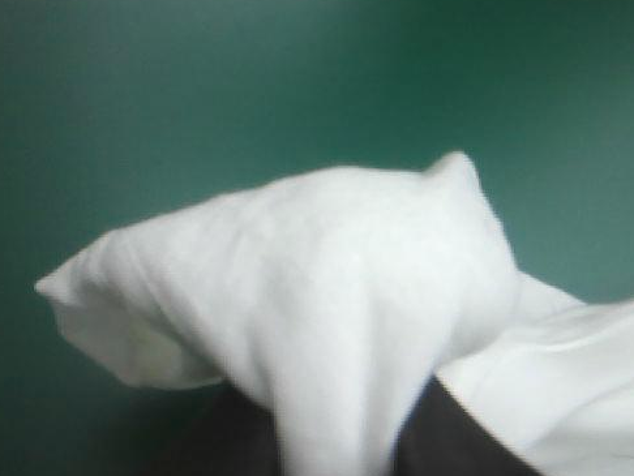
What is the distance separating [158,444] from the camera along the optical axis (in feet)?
0.64

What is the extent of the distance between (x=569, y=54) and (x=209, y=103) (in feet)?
0.62

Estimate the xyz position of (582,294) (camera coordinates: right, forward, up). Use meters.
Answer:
(0.104, 0.254, -0.022)

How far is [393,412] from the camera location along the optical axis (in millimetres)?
87

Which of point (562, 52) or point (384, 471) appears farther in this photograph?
point (562, 52)

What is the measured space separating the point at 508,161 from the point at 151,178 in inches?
5.97

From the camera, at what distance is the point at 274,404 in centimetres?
8.8

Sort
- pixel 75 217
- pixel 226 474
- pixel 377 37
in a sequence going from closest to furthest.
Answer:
1. pixel 226 474
2. pixel 75 217
3. pixel 377 37

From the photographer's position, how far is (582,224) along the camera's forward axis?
27.1cm

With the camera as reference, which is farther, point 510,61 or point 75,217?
point 510,61

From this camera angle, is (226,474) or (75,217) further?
(75,217)

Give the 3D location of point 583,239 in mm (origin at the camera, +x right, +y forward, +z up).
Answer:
(111, 267, 0)

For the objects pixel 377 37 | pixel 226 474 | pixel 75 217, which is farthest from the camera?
pixel 377 37

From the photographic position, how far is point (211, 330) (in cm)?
9.2

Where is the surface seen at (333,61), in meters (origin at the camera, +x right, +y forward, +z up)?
(0.008, 0.294, 0.082)

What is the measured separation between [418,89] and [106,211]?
150 mm

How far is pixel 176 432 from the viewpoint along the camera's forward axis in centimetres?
19.9

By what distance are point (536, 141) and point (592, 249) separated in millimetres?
57

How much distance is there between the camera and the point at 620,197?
28.3cm

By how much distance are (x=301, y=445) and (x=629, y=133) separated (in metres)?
0.28

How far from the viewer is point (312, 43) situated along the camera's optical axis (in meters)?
0.30

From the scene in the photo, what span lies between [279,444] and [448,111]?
233 mm

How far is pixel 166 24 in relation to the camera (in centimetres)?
28.4
